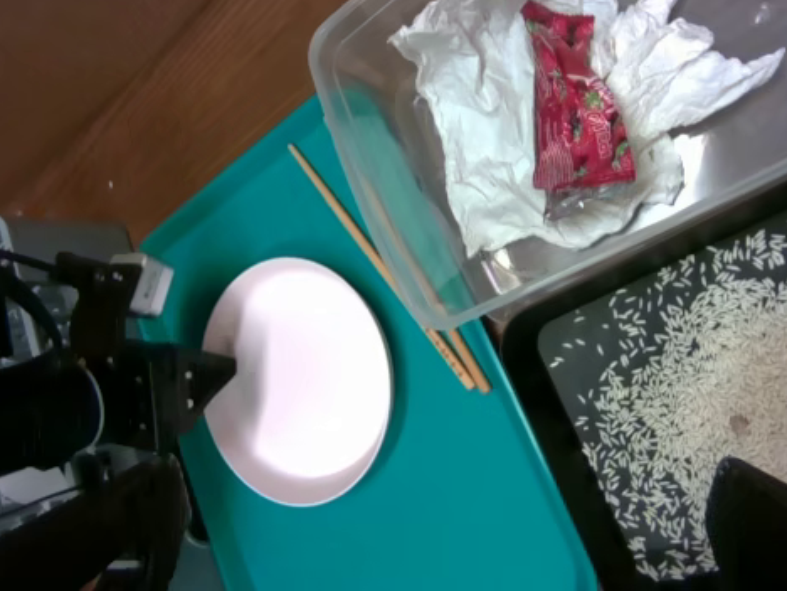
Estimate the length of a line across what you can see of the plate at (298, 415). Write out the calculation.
Physical size: about 19.0 cm
Opposite edges: (295, 258), (301, 505)
Size in the image = sqrt((301 - 295)^2 + (505 - 258)^2) = 247 px
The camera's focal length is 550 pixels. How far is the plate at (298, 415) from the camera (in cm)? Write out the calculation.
Distance = focal length * physical size / size in the image = 550 * 19.0 / 247 = 42.3 cm
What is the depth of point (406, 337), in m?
0.390
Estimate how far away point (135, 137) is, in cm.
52.9
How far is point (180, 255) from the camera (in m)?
0.493
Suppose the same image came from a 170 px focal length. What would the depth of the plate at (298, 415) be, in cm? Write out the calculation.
Distance = focal length * physical size / size in the image = 170 * 19.0 / 247 = 13.1 cm
